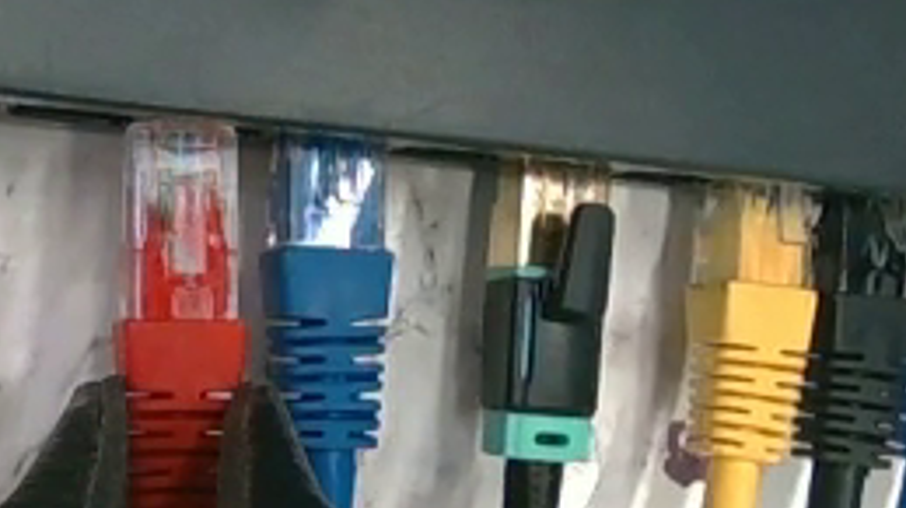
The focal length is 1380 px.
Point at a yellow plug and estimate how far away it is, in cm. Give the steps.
Position in the image: (753, 299)
Endpoints: (691, 421), (793, 423)
Span in pixels = sqrt((793 - 691)**2 + (423 - 421)**2) = 102 px
True span ~ 1.3 cm
Depth = focal length * true span / span in pixels = 1380 * 1.3 / 102 = 17.6 cm
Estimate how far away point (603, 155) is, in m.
0.15
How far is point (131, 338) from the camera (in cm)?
14.2
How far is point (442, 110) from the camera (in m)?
0.15
